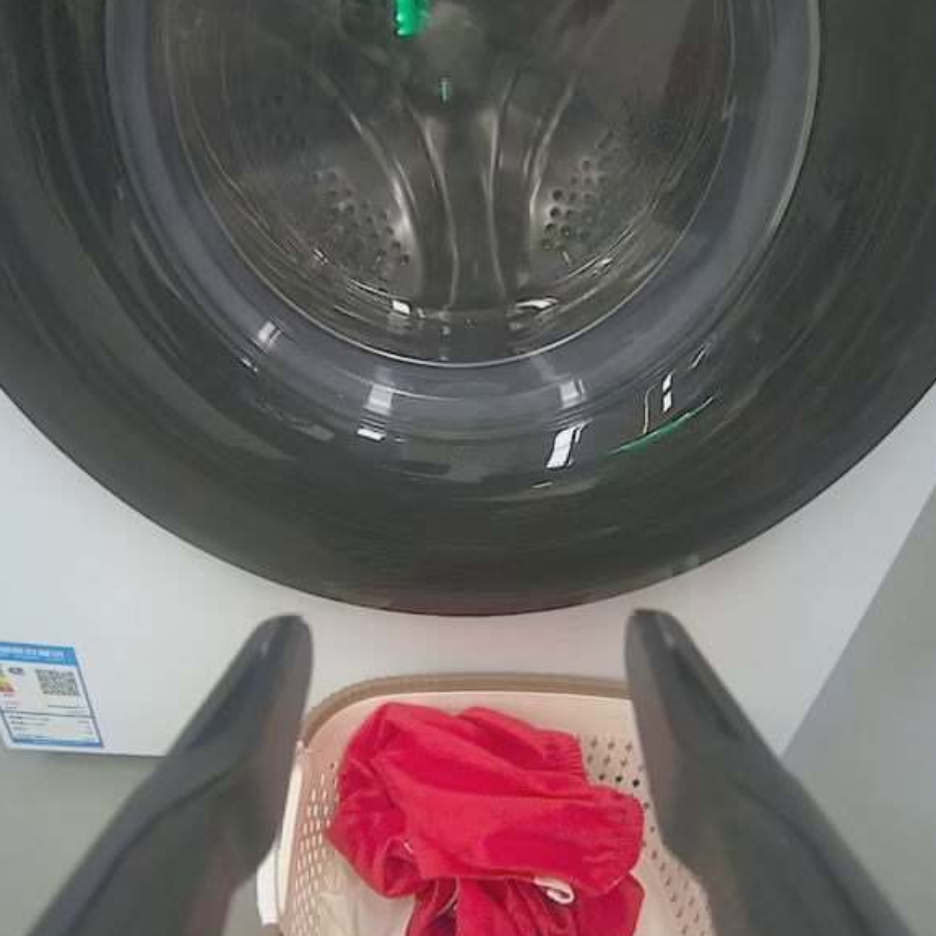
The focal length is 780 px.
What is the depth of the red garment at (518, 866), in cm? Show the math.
Real size ≈ 15.5 cm
Edges: (377, 890), (640, 847)
Size in the image = √((640 - 377)² + (890 - 847)²) = 266 px
Distance = focal length · real size / size in the image = 780 · 15.5 / 266 = 45.5 cm
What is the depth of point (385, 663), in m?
0.53
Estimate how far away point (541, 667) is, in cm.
53.0
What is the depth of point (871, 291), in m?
0.34
